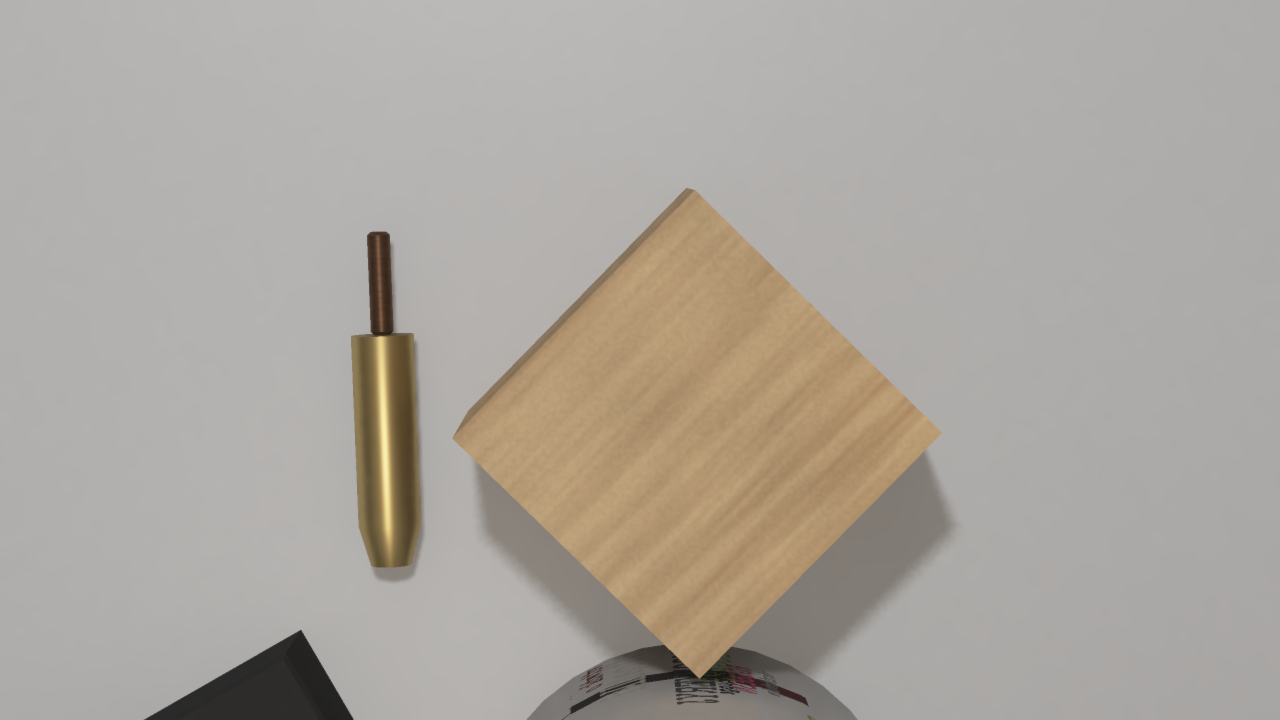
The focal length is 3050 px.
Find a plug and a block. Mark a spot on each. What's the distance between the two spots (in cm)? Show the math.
Plug: pixel (385, 423), depth ~ 52.7 cm
Block: pixel (694, 432), depth ~ 48.4 cm
Offset across the image ~ 5.3 cm
Depth offset = 52.7 - 48.4 = 4.3 cm
Total distance = sqrt(offset across the image**2 + depth offset**2) = sqrt(5.3**2 + 4.3**2) = 6.8 cm
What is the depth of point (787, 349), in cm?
48.3
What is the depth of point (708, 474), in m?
0.484
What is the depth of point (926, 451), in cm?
53.9
